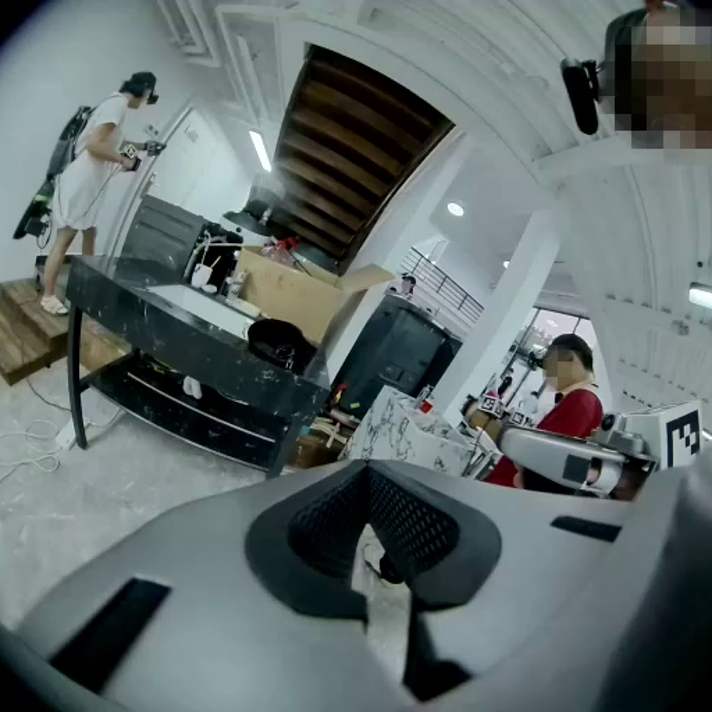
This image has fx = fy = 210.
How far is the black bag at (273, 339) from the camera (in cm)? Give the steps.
Real size ~ 20.5 cm
Edges: (249, 327), (310, 358)
Size in the image = sqrt((310 - 249)**2 + (358 - 327)**2) = 68 px
Distance = focal length * real size / size in the image = 210 * 20.5 / 68 = 63.3 cm
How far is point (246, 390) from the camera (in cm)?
55.6
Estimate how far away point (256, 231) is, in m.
1.589
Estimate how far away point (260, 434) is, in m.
0.898
